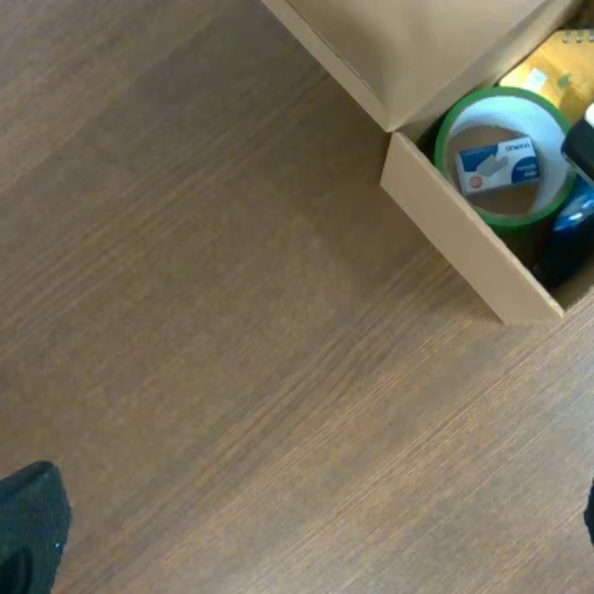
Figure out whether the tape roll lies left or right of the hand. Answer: Right
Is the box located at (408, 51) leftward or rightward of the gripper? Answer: Right
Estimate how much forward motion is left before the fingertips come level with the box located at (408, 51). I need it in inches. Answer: Around 9.7 inches
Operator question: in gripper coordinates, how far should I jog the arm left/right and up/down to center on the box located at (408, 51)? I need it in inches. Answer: 1.6 inches right / 2.5 inches up
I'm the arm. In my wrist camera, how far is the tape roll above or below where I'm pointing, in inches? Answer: 1.1 inches up
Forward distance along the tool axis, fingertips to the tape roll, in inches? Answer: Around 11.8 inches
